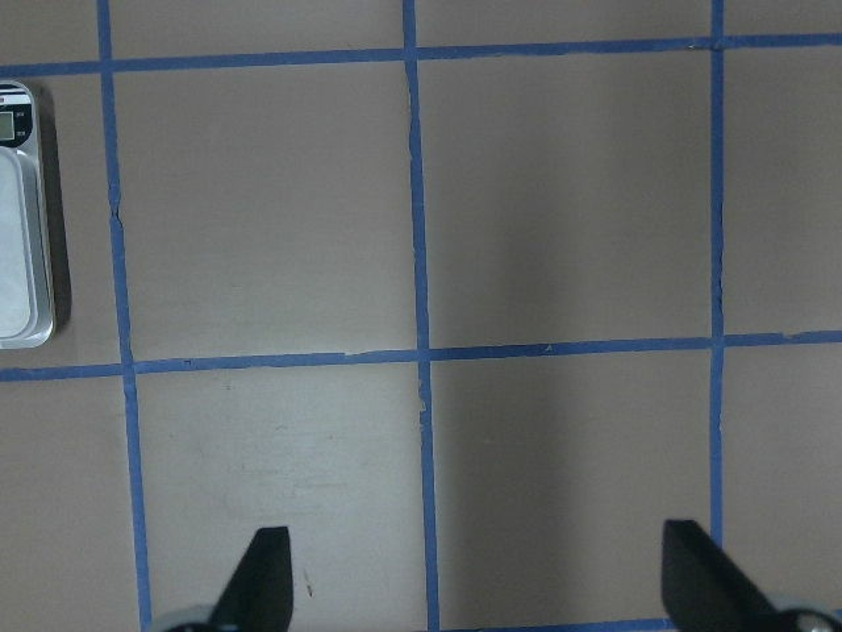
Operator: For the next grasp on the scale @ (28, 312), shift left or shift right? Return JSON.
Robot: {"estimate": "left"}
